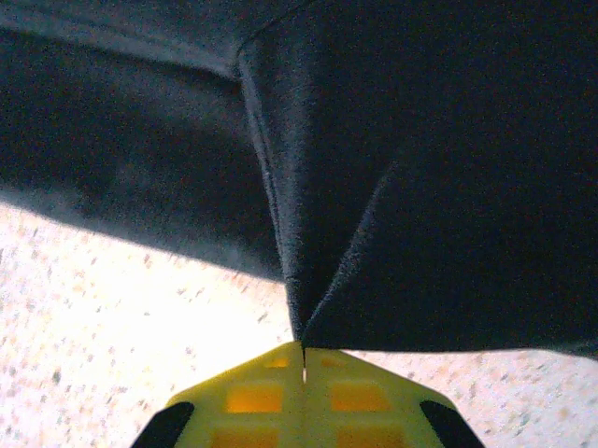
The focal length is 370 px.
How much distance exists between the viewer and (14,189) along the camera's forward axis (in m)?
0.141

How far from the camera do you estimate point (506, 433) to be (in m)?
0.156

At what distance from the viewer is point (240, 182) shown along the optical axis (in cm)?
14.0

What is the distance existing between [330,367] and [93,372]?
128 millimetres

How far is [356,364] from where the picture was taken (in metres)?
0.077

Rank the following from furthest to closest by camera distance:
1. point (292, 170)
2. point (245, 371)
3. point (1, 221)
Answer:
point (1, 221) → point (292, 170) → point (245, 371)

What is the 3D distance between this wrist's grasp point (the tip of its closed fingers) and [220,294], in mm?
69

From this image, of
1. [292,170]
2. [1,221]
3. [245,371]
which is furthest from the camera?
[1,221]

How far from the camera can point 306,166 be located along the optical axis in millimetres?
129

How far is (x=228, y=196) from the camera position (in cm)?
14.1

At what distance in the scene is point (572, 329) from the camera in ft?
0.458

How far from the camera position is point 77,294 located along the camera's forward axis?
15.3 centimetres

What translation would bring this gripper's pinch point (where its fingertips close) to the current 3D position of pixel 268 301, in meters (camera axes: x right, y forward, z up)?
(-0.015, 0.060, 0.004)

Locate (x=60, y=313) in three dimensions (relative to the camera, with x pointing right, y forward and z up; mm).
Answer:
(-102, 154, -36)

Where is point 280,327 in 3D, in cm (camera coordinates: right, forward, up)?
(-0.8, 15.4, -4.2)

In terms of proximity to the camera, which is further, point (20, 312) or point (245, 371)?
point (20, 312)

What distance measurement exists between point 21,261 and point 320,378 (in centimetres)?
14.6

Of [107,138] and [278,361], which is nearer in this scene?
[278,361]

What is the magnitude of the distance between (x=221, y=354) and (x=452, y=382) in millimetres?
99

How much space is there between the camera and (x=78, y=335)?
0.154m

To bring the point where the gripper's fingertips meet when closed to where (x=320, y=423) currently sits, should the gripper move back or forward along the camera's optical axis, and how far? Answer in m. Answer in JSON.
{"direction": "back", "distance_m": 0.036}

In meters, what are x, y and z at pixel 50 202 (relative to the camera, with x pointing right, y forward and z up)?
(-0.098, 0.142, 0.010)

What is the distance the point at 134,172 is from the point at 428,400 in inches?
4.98

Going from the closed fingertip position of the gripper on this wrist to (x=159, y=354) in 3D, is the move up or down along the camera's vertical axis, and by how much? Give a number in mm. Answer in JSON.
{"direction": "down", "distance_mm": 19}

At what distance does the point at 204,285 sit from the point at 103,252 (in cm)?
4.4

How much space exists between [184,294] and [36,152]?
0.257 feet

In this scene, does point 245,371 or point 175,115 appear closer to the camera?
point 245,371
